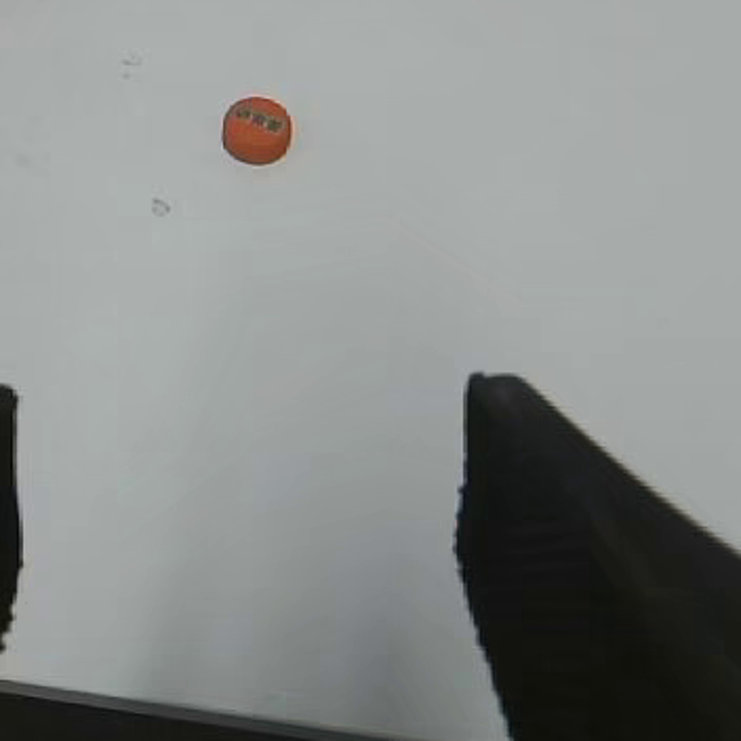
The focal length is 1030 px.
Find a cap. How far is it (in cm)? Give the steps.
Position in the image: (257, 129)
Edge pixels: (222, 130), (291, 130)
Size in pixels = 291 - 222 = 69 px
Real size: about 2.9 cm
Distance = focal length * real size / size in pixels = 1030 * 2.9 / 69 = 43.3 cm
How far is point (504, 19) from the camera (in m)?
0.495
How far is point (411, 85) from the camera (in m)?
0.465
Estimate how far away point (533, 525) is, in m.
0.096
